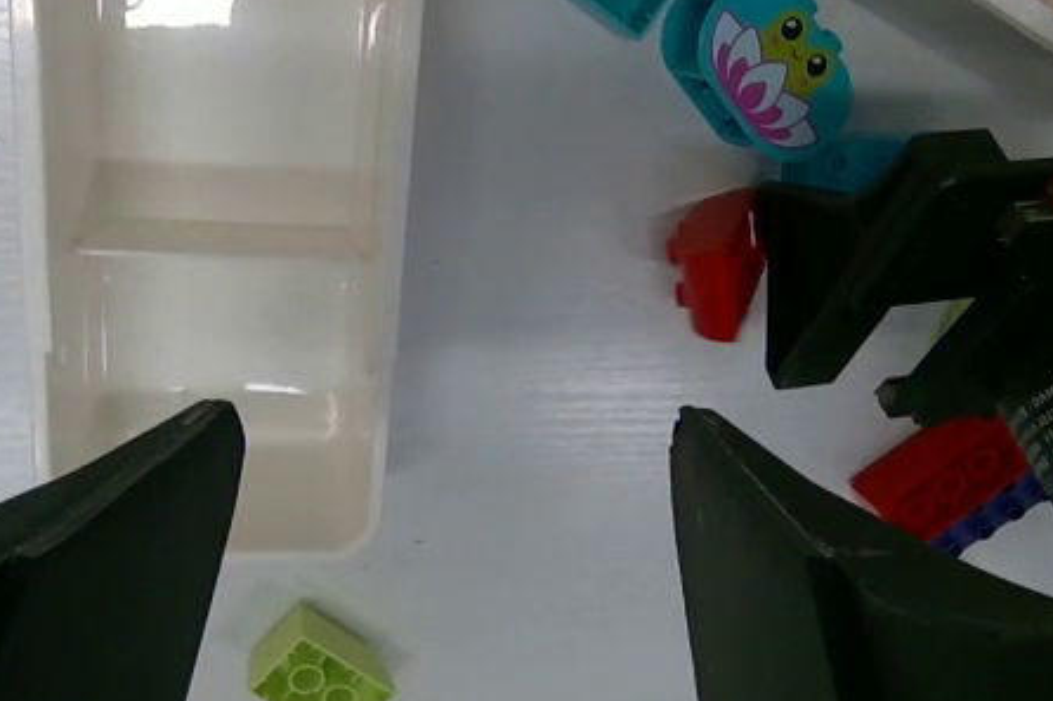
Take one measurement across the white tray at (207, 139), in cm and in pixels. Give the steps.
True span ≈ 9.6 cm
Opposite edges: (22, 124), (408, 156)
Span in pixels = √((408 - 22)² + (156 - 124)²) = 387 px
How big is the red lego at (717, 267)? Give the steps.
True span ≈ 5.0 cm
Opposite edges: (706, 202), (731, 342)
Span in pixels = √((731 - 706)² + (342 - 202)²) = 142 px
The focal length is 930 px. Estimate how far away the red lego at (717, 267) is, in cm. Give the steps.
Depth = focal length · true span / span in pixels = 930 · 5.0 / 142 = 32.7 cm
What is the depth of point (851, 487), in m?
0.393
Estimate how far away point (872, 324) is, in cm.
26.3
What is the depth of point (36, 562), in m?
0.086
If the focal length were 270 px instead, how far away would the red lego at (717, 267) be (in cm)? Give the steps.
Depth = focal length · true span / span in pixels = 270 · 5.0 / 142 = 9.5 cm
